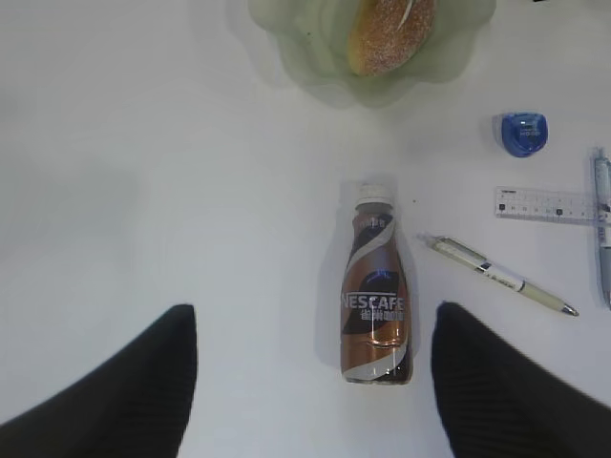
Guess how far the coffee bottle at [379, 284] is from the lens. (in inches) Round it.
Approx. 15 in.
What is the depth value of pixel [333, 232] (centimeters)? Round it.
Approx. 44 cm.
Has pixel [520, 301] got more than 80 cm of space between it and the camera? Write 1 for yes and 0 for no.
0
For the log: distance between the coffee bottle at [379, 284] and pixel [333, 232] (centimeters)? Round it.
Approx. 8 cm.
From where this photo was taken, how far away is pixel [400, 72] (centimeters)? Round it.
Approx. 46 cm.
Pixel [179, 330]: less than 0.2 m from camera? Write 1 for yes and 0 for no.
1
